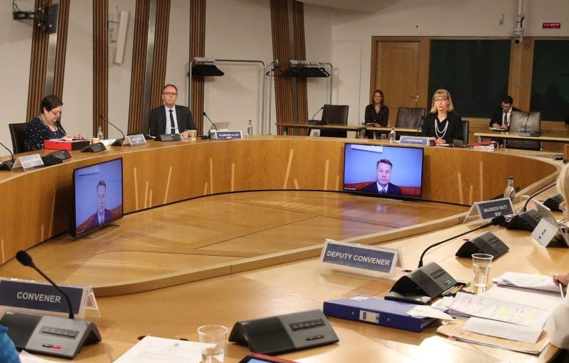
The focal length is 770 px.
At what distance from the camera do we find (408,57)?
41.1 feet

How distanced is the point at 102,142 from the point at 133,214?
0.64m

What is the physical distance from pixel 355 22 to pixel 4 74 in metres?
6.32

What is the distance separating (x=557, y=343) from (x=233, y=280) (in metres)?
1.05

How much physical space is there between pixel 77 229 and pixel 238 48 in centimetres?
667

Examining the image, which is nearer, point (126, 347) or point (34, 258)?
point (126, 347)

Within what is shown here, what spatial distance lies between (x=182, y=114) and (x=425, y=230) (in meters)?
4.70

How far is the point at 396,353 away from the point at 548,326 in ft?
1.51

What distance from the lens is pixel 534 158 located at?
650cm

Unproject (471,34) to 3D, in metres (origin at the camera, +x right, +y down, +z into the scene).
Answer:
(2.91, -2.27, 12.16)

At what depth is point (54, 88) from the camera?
29.1 ft

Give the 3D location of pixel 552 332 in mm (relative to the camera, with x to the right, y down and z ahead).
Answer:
(716, 402, 2033)

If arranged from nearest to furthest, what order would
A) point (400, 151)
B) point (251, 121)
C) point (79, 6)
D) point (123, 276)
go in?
1. point (123, 276)
2. point (400, 151)
3. point (79, 6)
4. point (251, 121)

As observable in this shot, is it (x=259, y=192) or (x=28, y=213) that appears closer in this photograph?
(x=28, y=213)

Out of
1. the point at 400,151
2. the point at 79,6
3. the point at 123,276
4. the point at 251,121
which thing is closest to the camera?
the point at 123,276

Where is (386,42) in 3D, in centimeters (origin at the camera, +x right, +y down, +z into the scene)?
(165, -225, 1266)

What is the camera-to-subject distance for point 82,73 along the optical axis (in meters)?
9.21

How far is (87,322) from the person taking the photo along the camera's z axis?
193 cm

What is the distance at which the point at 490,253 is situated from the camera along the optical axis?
3014 millimetres

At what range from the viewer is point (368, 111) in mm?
10970

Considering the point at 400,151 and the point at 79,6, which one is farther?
the point at 79,6

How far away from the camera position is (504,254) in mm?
3128

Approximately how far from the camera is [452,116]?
8042 millimetres
